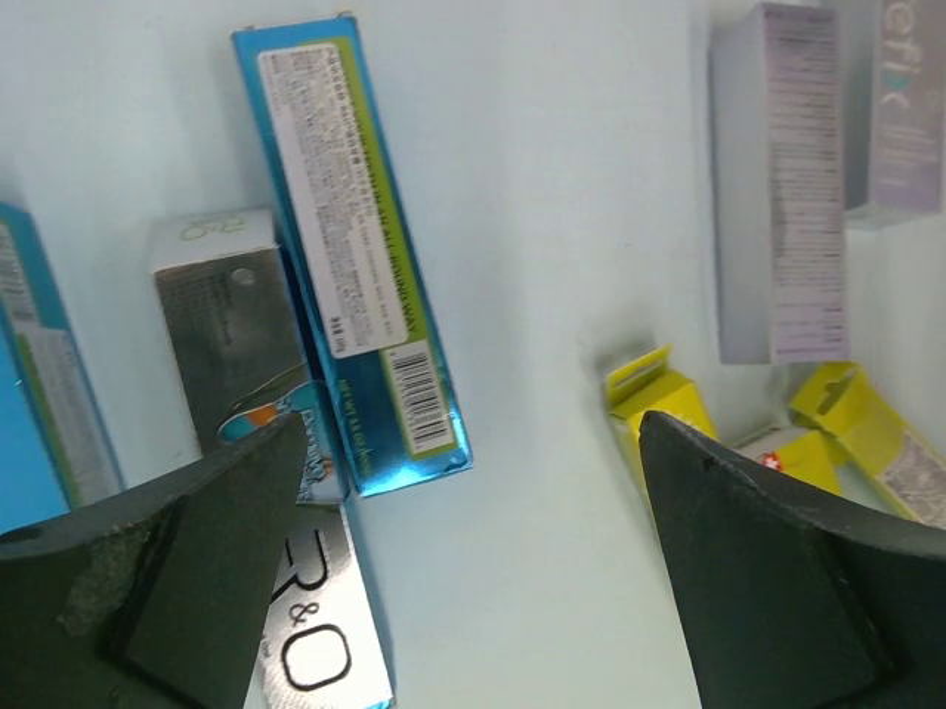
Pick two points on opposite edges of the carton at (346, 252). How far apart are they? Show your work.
True size ≈ 4.5 cm
Edge pixels: (294, 266), (408, 236)
Size in the image = √((408 - 294)² + (266 - 236)²) = 118 px
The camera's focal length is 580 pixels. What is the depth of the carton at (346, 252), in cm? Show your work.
Depth = focal length × true size / size in the image = 580 × 4.5 / 118 = 22.1 cm
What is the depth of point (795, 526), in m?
0.078
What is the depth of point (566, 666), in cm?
28.4
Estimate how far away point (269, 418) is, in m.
0.219
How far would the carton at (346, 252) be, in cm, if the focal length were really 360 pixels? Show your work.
Depth = focal length × true size / size in the image = 360 × 4.5 / 118 = 13.7 cm
